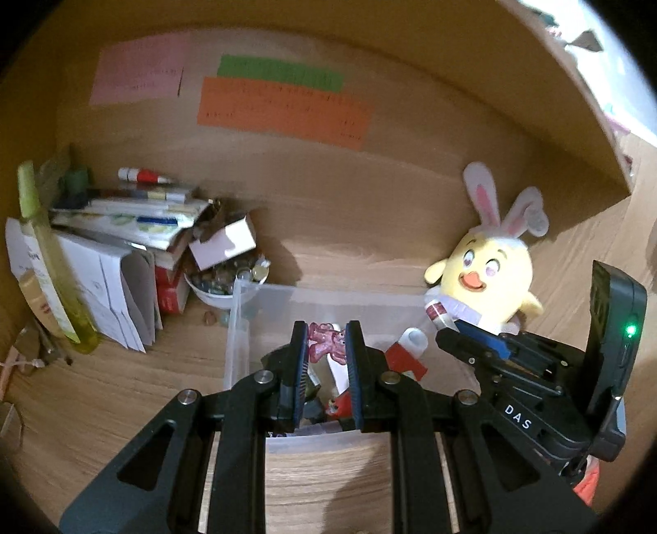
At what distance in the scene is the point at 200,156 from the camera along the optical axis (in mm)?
260

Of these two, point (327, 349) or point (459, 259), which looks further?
point (459, 259)

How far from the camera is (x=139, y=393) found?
0.180m

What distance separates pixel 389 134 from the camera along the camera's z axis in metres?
0.287

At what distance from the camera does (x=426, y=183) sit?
337 millimetres

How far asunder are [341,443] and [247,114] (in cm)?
36.6

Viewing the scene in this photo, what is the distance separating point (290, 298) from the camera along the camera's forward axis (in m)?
0.267

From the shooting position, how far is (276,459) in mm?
177

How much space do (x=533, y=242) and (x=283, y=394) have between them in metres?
0.455

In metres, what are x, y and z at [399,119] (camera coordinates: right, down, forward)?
(0.091, -0.188, 0.275)

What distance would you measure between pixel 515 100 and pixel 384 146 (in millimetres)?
195

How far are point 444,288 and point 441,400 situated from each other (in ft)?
1.126

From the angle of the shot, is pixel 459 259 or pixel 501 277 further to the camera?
pixel 459 259

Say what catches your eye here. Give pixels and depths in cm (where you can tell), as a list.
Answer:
- plush chick [485,275]: 30.9 cm
- bin [235,325]: 20.4 cm
- wooden table [103,394]
- small pink charm [325,342]: 12.1 cm

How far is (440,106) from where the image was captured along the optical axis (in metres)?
0.266

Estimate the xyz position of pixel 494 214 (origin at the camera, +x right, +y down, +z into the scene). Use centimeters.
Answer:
(26.3, -8.2, 33.3)

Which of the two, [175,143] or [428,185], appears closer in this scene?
[175,143]

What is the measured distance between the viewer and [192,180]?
0.275 meters
